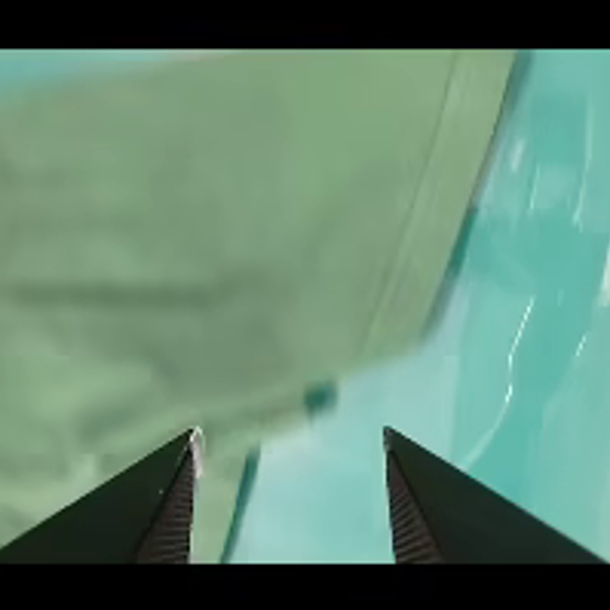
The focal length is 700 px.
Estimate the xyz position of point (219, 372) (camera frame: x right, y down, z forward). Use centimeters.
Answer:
(-4.4, 3.5, 35.8)

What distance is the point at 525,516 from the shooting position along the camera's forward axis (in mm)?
124

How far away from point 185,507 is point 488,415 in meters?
0.214

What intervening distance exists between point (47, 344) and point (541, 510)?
0.268 m

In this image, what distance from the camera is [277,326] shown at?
1.124 ft

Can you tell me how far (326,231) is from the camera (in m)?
0.321

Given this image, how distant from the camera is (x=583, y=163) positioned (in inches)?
11.62

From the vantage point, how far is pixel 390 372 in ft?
1.105

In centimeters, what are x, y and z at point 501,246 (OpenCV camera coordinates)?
(8.3, -2.5, 31.0)

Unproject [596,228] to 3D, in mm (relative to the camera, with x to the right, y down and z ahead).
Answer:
(118, -31, 300)

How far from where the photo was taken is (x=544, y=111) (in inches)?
11.51

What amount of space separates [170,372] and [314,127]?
0.147m

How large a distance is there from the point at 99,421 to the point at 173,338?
0.073 metres

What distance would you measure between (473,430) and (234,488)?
0.428 ft

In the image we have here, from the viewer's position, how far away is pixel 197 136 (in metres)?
0.319

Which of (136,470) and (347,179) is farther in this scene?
(347,179)

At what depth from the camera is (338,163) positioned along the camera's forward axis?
1.013ft

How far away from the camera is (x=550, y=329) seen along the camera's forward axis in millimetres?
314

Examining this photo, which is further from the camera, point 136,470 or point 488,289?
point 488,289

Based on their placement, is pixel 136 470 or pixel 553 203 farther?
pixel 553 203
